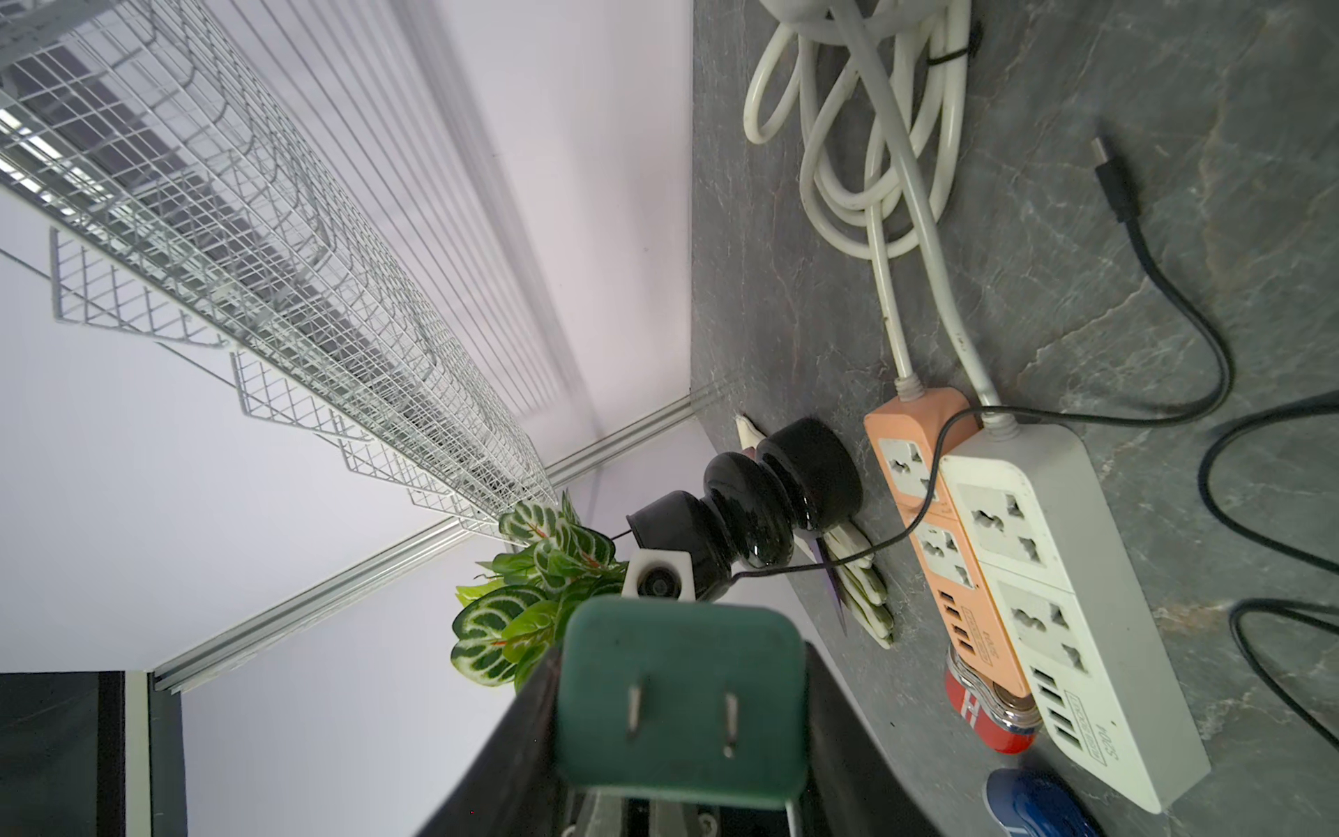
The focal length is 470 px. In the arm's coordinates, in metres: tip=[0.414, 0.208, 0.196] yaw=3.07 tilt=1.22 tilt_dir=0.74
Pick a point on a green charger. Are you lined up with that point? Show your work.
Green charger: pixel (682, 652)
Going straight down, the gripper lands at: (1284, 293)
Error right in the image ≈ -0.005 m
Error up in the image ≈ 0.022 m (measured parallel to the ground, though from here the point appears below the landing spot)
Image right, in the arm's axes = (cos(yaw), sin(yaw)) = (cos(3.07), sin(3.07)) = (-0.997, 0.072)
Image up, in the arm's axes = (-sin(yaw), cos(yaw)) = (-0.072, -0.997)
Move = error right × image right + error up × image up = -0.005 × (-0.997, 0.072) + 0.022 × (-0.072, -0.997) = (0.003, -0.022) m
Target = tip + move = (0.414, 0.208) + (0.003, -0.022) = (0.417, 0.186) m
Length of the move = √(0.003² + (-0.022)²) = 0.022 m
Lined up (within 0.02 m)? 0.022 ≥ 0.02, so no
